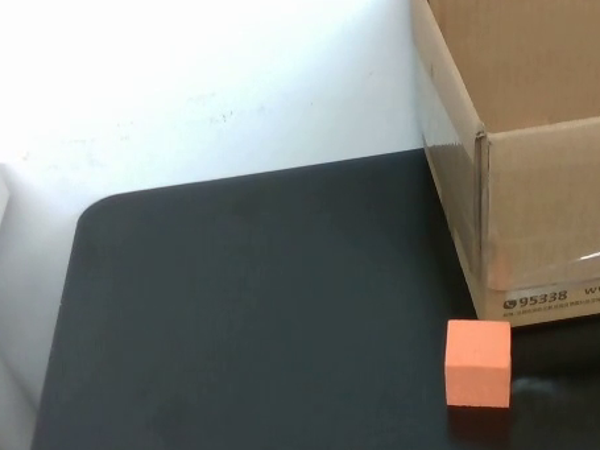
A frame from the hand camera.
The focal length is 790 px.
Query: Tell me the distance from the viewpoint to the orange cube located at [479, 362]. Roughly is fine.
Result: 45cm
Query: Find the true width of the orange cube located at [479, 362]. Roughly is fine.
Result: 4cm
